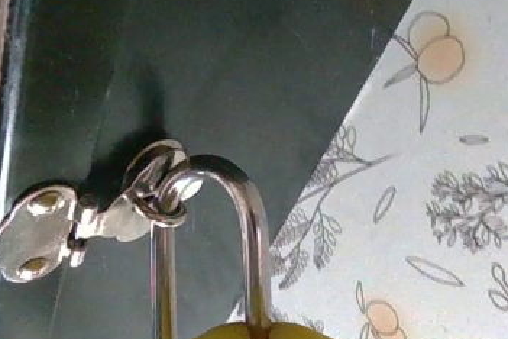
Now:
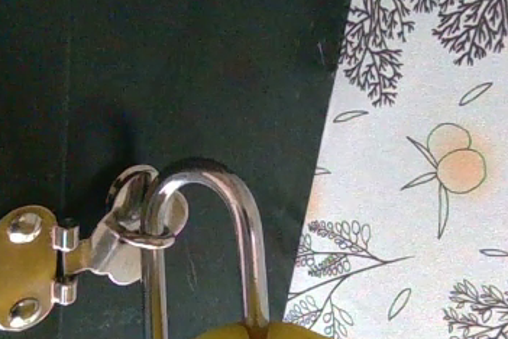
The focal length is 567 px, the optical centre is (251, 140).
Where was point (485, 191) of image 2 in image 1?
[464, 77]
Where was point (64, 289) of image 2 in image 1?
moved
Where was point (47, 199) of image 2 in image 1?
moved
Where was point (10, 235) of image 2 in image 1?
moved
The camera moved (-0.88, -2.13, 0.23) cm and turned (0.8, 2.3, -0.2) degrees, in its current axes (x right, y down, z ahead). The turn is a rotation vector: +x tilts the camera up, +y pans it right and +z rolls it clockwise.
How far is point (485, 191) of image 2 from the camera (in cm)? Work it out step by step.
Same point in image 1: (464, 77)
Lens distortion: small
Without the rotation = (464, 77) rotated by (-0.8, -2.3, 0.2) degrees = (438, 87)
Disparity in y = 87 - 191 = -104 px
Pixels from centre = 87 - 140 = -53 px
Depth = (focal length * move down - pixels from centre * move ahead) / disparity = (567 * (-2.13) - (-53) * 0.23) / (-104) = (-1207.71 - (-12.19)) / (-104) = -1195.52 / (-104) = 11.5 cm
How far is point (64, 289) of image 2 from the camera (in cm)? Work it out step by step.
Same point in image 1: it moved, so can't triangulate
Depth by eye: about 9.0 cm
